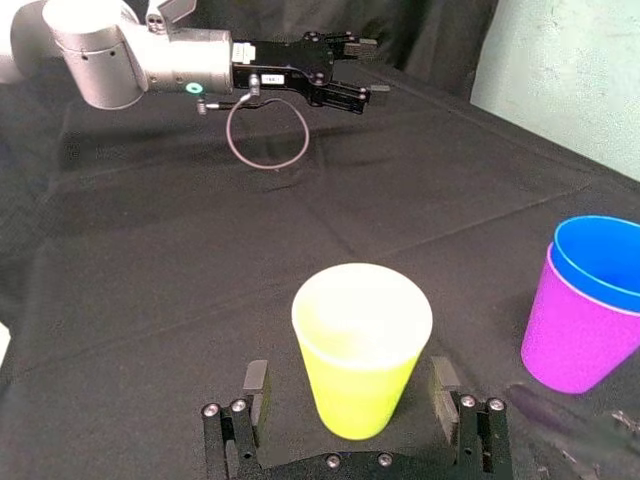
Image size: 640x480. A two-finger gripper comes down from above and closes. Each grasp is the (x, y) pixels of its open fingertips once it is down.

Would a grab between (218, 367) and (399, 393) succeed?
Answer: No

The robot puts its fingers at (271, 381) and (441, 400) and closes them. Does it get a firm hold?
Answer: Yes

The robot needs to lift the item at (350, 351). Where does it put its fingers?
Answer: [[277, 345], [441, 362]]

